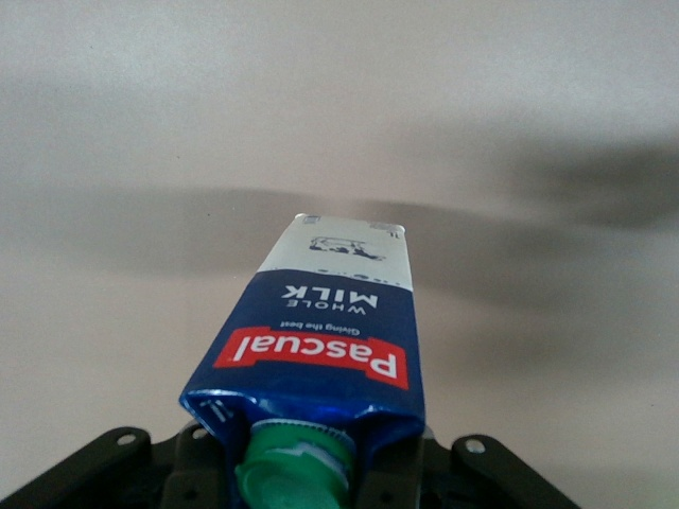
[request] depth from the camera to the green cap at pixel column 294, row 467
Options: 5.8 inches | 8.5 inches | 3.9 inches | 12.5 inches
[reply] 3.9 inches
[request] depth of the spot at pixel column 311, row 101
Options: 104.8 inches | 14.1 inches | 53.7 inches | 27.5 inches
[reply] 14.1 inches
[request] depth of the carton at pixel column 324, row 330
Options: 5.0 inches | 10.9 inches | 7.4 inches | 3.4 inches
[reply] 5.0 inches
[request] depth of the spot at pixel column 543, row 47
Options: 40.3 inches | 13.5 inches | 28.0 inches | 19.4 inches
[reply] 13.5 inches
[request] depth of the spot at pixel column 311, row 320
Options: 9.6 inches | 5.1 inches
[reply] 5.1 inches
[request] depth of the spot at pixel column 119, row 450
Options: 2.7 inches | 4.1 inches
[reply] 4.1 inches
